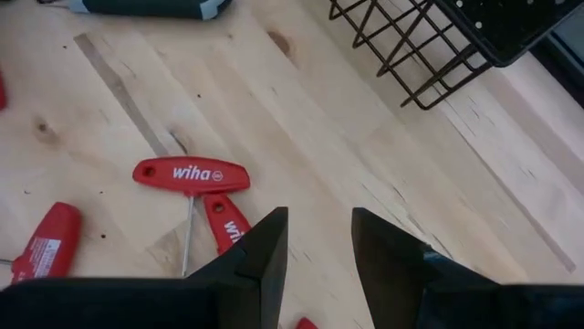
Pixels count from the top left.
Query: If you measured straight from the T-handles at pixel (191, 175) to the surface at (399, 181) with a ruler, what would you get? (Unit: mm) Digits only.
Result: 161
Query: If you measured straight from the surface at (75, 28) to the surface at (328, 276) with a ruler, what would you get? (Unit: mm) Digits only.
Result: 268
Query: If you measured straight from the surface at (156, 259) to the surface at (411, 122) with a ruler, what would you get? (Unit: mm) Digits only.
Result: 226
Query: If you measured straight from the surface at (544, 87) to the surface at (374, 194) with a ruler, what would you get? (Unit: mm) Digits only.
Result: 227
